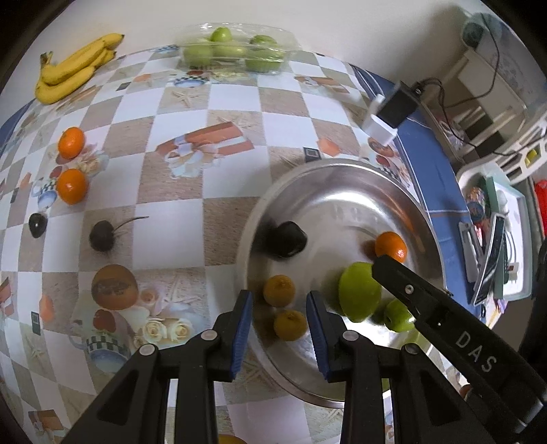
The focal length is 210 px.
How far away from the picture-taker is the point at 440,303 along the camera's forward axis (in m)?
0.07

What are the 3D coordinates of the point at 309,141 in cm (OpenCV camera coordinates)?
(3.9, -11.8, 23.0)

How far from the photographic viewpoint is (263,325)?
0.15m

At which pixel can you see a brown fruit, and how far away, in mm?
(115, 287), 140 mm

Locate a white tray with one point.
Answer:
[519,239]

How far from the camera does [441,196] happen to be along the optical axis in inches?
11.16

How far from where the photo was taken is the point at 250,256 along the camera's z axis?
5.79 inches

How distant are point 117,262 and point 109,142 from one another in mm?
150

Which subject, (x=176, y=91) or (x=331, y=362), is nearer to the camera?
(x=331, y=362)

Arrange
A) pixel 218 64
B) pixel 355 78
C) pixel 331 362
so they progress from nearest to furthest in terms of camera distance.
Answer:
pixel 331 362 < pixel 218 64 < pixel 355 78

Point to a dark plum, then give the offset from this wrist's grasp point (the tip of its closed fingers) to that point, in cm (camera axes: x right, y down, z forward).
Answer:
[287,238], offset (0.9, -3.6, 3.8)

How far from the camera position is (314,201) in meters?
0.20

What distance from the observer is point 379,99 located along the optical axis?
272mm

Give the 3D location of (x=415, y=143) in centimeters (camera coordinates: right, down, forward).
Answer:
(26.5, -18.5, 30.7)

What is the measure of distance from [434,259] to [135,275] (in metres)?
0.32

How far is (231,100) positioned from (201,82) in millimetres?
64

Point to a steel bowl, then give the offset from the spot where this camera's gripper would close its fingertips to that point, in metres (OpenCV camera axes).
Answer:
(342, 191), offset (0.069, -0.086, 0.080)

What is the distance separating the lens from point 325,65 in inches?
12.27

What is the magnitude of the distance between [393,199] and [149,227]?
257mm

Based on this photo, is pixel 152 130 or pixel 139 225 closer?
pixel 139 225

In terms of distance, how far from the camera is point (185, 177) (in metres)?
0.18
